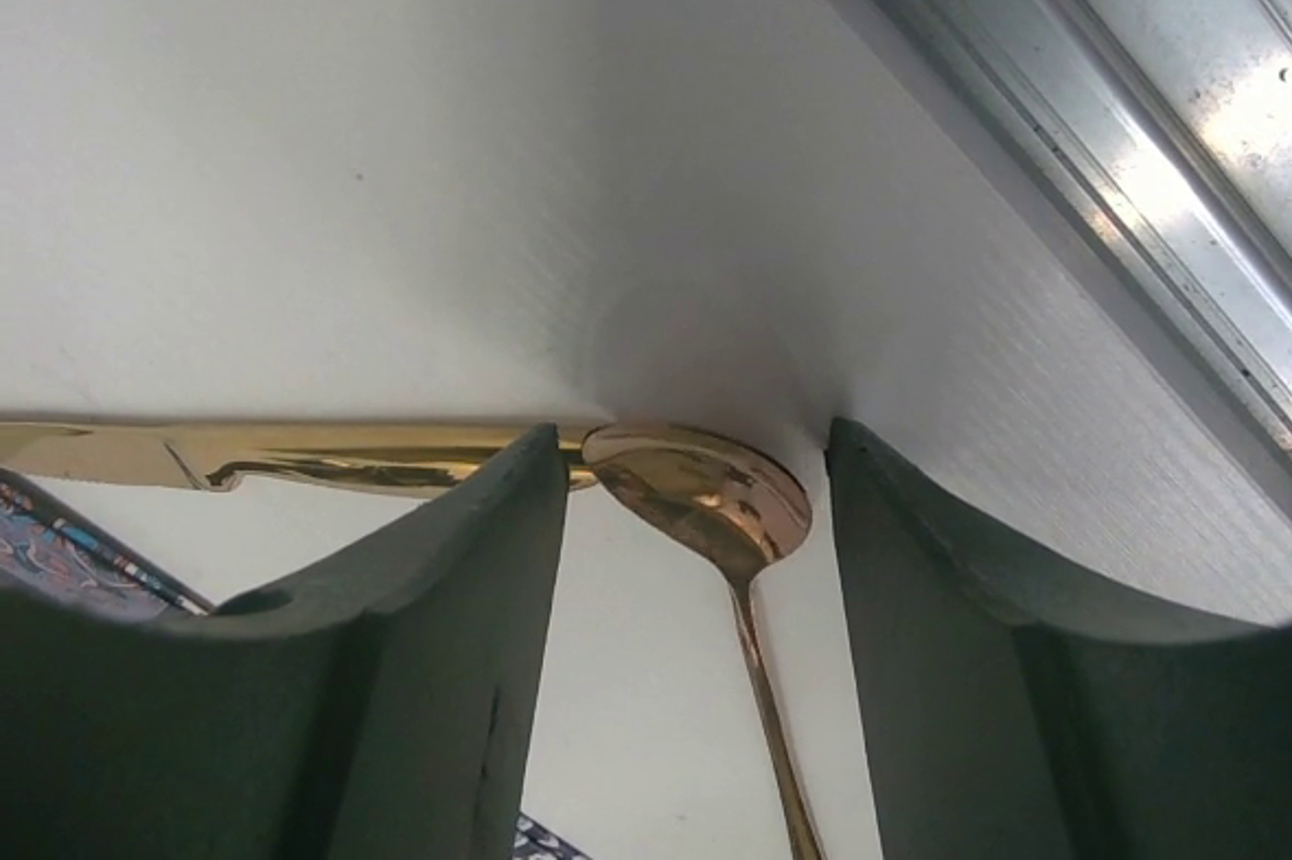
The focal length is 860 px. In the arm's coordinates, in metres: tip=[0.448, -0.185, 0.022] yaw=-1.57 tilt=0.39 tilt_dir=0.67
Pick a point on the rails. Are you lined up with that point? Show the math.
Rails: at (1139, 95)
Going straight down, the gripper lands at: (708, 414)
Gap right in the picture ≈ 0.062 m
Gap up in the picture ≈ 0.058 m
Picture right, in the arm's axes = (cos(yaw), sin(yaw)) = (cos(-1.57), sin(-1.57)) = (0.001, -1.000)
Picture up, in the arm's axes = (-sin(yaw), cos(yaw)) = (1.000, 0.001)
Move = gap right × picture right + gap up × picture up = 0.062 × (0.001, -1.000) + 0.058 × (1.000, 0.001) = (0.058, -0.062) m
New position = tip + move = (0.448, -0.185) + (0.058, -0.062) = (0.506, -0.247) m
Length of the move = √(0.058² + (-0.062)²) = 0.085 m
Lined up (within 0.02 m)? 0.085 ≥ 0.02, so no
